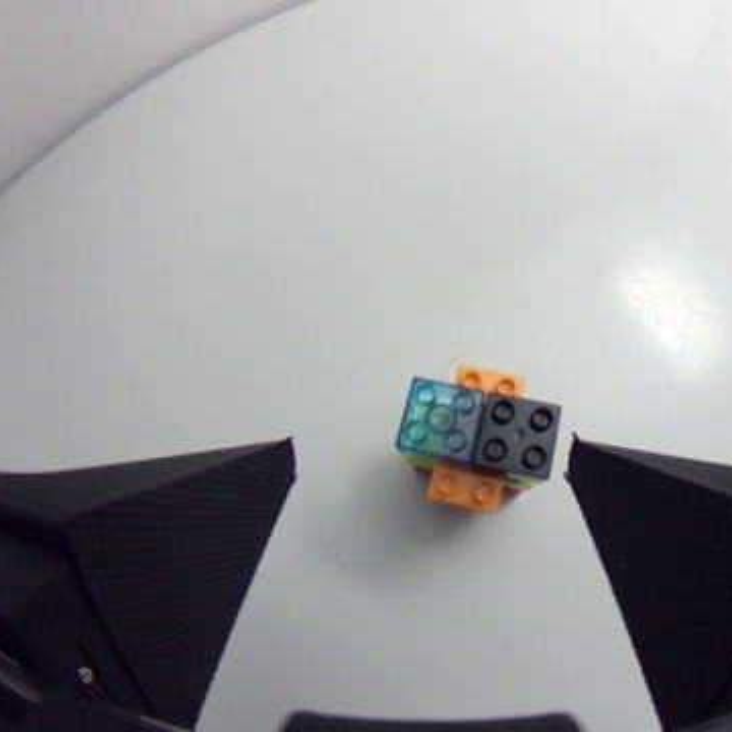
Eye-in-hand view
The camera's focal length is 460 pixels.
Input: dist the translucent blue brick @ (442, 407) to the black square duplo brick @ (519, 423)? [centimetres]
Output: 3.2
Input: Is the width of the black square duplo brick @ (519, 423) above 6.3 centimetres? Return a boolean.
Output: false
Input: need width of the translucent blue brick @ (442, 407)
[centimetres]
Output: 3.0
